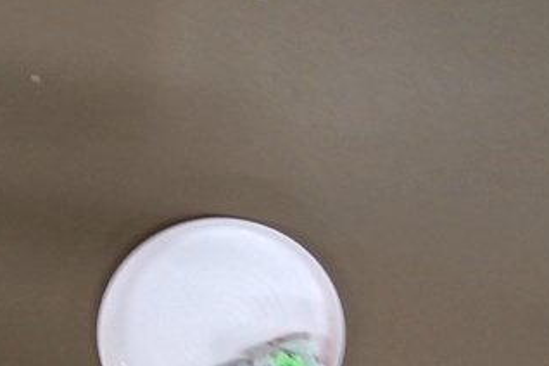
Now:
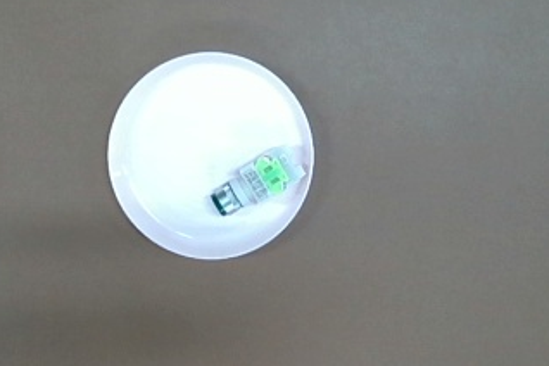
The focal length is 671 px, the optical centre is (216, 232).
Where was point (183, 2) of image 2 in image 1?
[222, 147]
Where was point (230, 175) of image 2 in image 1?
[238, 353]
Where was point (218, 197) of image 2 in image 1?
out of view
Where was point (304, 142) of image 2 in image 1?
[332, 335]
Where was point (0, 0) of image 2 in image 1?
out of view
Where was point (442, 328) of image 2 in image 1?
out of view
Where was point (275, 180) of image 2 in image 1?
out of view
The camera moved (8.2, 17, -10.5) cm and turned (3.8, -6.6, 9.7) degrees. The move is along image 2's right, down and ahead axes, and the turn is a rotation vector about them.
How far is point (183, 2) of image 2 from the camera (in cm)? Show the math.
Same point in image 1: (222, 147)
Lens distortion: small
Corrected for the turn = (222, 147) rotated by (-3.8, 6.6, -9.7) degrees = (288, 185)
Parallax in y = 185 - 2 = 183 px
Pixels from centre = 185 - 232 = -47 px
Depth = (focal length · move down - pixels from centre · move ahead) / parallax = (671 · 17 - (-47) · (-10.5)) / 183 = (11407 - 493.5) / 183 = 10913.5 / 183 = 59.6 cm
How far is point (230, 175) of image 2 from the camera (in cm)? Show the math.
Same point in image 1: (238, 353)
Lens distortion: small
Corrected for the turn = (238, 353) rotated by (-3.8, 6.6, -9.7) degrees = (341, 389)
Parallax in y = 389 - 175 = 214 px
Pixels from centre = 389 - 232 = 157 px
Depth = (focal length · move down - pixels from centre · move ahead) / parallax = (671 · 17 - 157 · (-10.5)) / 214 = (11407 - (-1648.5)) / 214 = 13055.5 / 214 = 61.0 cm
